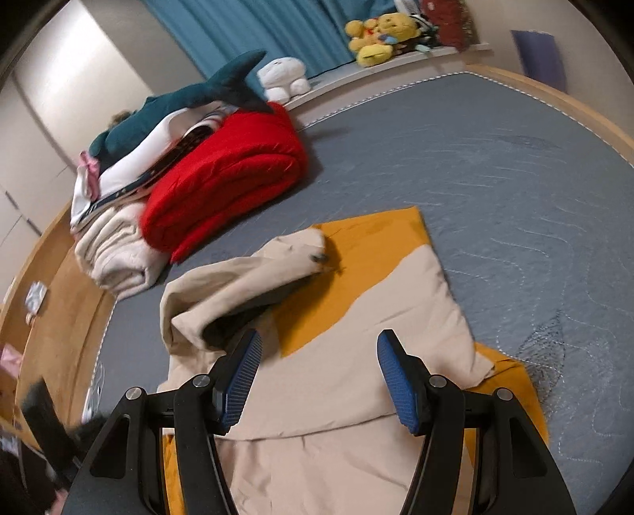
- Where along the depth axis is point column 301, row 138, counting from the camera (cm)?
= 87.8
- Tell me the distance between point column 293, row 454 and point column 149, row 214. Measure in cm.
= 70.3
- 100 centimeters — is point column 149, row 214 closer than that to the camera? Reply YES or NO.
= YES
